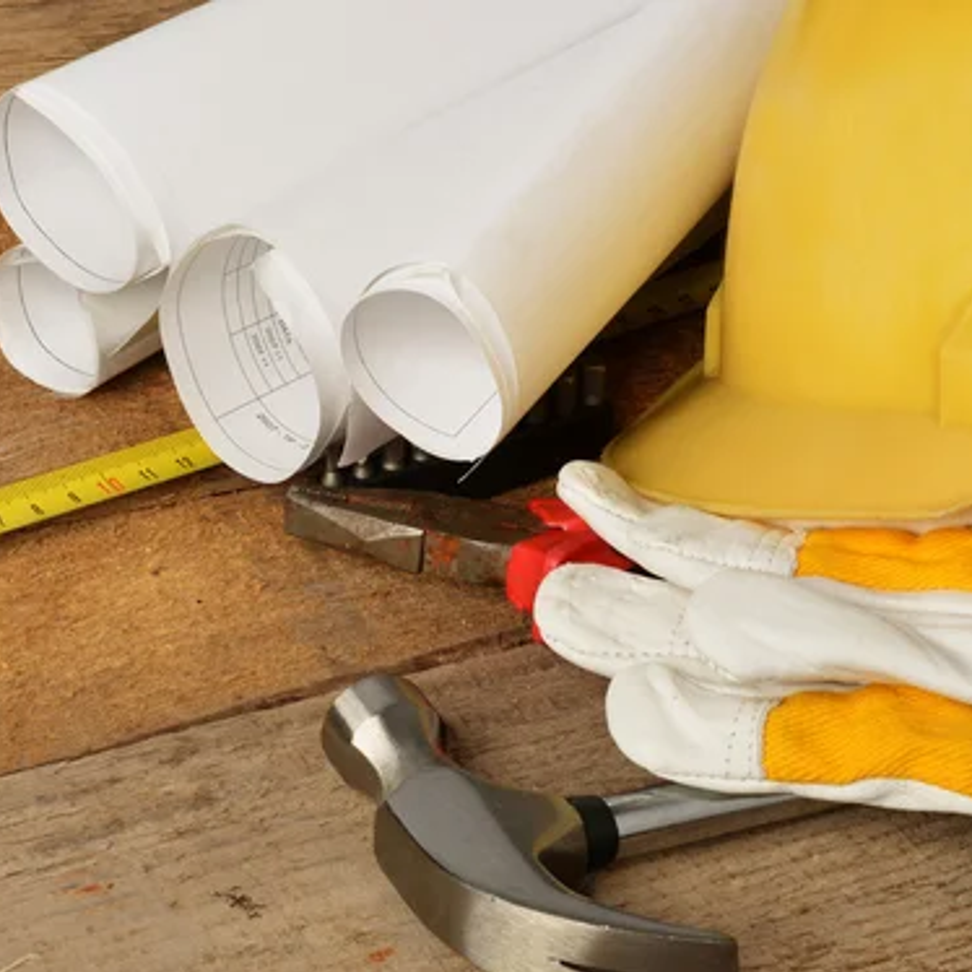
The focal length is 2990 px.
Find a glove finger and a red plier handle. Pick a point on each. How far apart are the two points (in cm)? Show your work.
Glove finger: pixel (671, 531), depth: about 69.8 cm
Red plier handle: pixel (554, 552), depth: about 70.8 cm
Offset in the image plane: about 2.7 cm
Depth offset = 70.8 - 69.8 = 1.0 cm
Distance = sqrt(offset in the image plane^2 + depth offset^2) = sqrt(2.7^2 + 1.0^2) = 2.9 cm
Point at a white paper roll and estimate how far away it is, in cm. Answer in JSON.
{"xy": [68, 326], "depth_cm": 79.0}
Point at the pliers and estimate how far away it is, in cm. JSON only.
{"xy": [450, 536], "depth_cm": 71.9}
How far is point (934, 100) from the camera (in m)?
0.68
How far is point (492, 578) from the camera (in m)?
0.72
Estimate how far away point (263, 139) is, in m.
0.77
